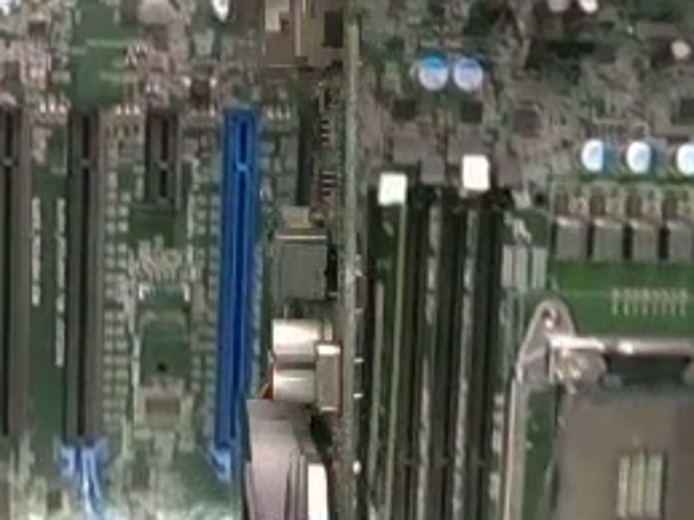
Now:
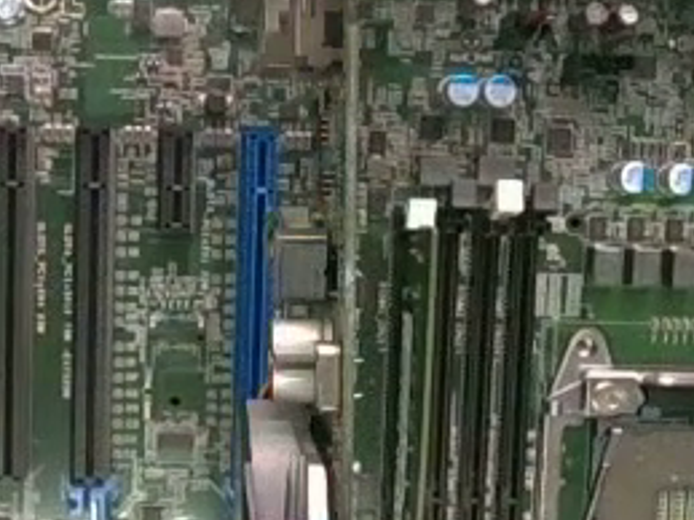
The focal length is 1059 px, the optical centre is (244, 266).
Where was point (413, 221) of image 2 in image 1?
[385, 196]
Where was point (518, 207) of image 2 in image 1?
[484, 184]
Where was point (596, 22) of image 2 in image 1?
[558, 10]
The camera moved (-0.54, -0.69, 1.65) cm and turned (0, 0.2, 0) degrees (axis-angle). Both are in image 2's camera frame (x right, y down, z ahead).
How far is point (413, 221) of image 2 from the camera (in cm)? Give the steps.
Match in image 1: (385, 196)
Lens distortion: small
Without the rotation = (385, 196) rotated by (0, -0.2, 0) degrees = (381, 196)
Parallax in x = 381 - 413 = -32 px
Pixels from centre = 381 - 244 = 137 px
Depth = (focal length * move right - pixels from centre * move ahead) / parallax = (1059 * (-0.54) - 137 * 1.65) / (-32) = (-571.86 - 226.05) / (-32) = -797.91 / (-32) = 24.9 cm
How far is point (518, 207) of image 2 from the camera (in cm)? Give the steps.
Match in image 1: (484, 184)
Lens distortion: small
Without the rotation = (484, 184) rotated by (0, -0.2, 0) degrees = (480, 184)
Parallax in x = 480 - 518 = -38 px
Pixels from centre = 480 - 244 = 236 px
Depth = (focal length * move right - pixels from centre * move ahead) / parallax = (1059 * (-0.54) - 236 * 1.65) / (-38) = (-571.86 - 389.4) / (-38) = -961.26 / (-38) = 25.3 cm
